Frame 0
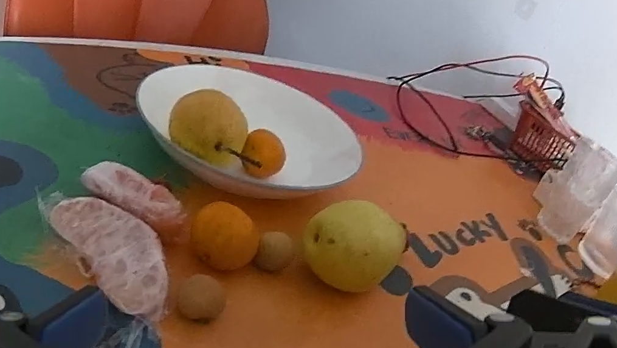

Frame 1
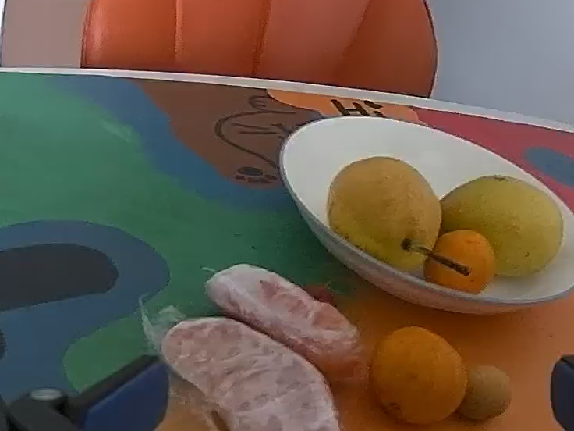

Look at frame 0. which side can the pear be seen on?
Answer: left
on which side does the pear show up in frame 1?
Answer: right
